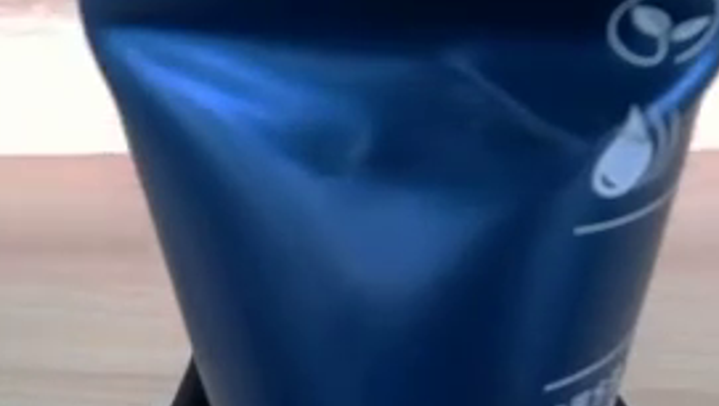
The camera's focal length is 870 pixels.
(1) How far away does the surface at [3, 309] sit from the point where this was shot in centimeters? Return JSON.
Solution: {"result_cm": 36.9}
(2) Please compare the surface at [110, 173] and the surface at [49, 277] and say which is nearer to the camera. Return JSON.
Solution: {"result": "surface at [49, 277]"}
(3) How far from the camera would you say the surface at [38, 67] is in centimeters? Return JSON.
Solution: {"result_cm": 54.2}
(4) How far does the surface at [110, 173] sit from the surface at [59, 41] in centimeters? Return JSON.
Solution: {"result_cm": 9.2}
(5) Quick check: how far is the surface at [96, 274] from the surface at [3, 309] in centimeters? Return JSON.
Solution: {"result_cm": 4.4}
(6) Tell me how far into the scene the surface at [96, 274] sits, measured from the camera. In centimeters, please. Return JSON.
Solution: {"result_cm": 39.5}
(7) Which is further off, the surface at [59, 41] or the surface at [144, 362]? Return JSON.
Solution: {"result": "surface at [59, 41]"}
